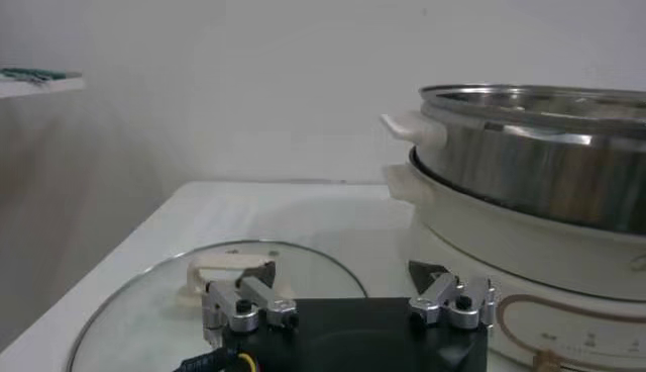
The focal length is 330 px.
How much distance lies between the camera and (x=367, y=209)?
584 mm

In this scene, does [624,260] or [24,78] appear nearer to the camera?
[624,260]

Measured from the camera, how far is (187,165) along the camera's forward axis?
26.72 inches

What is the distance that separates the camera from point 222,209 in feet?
1.86

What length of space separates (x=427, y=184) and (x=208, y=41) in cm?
48.8

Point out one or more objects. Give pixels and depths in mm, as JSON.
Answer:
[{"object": "steamer", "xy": [535, 153], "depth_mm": 225}, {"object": "lid", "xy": [152, 304], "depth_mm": 353}]

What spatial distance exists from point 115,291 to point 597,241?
457 mm

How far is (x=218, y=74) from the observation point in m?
0.61

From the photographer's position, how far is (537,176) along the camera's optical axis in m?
0.23

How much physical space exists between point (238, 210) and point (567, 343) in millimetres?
466

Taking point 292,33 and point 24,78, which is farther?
point 292,33

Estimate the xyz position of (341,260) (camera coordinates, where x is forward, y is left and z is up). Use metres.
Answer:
(0.441, -0.021, -0.094)

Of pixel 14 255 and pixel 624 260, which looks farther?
pixel 14 255

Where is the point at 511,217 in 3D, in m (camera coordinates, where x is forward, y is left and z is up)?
(0.249, -0.140, -0.022)

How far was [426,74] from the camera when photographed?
2.016ft

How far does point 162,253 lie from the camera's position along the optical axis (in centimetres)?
44.5

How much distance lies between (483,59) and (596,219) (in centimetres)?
47.7

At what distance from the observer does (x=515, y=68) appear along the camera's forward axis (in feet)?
2.00
